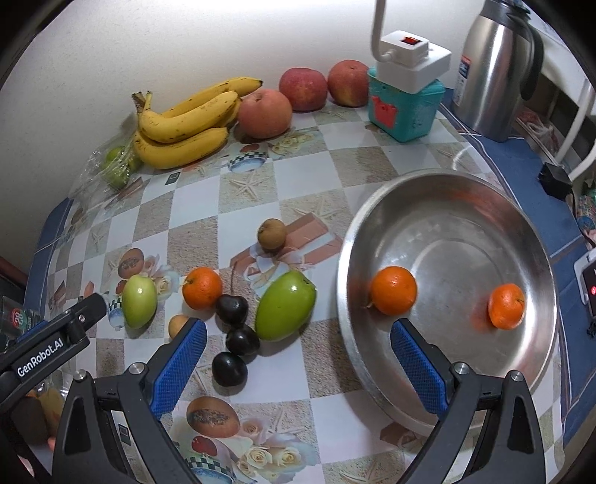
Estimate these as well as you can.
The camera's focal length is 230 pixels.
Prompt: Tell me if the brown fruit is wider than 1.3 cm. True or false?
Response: True

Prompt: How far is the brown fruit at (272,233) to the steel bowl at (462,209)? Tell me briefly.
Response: My estimate is 19.5 cm.

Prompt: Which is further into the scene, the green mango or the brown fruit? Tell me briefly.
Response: The brown fruit, I'd say.

